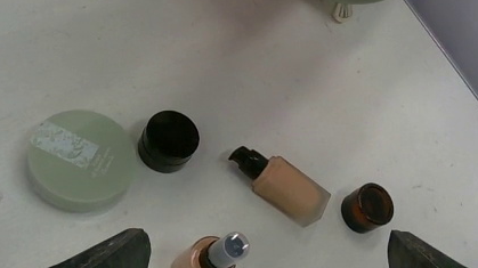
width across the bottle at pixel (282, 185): 4.0 cm
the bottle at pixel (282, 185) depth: 41.2 cm
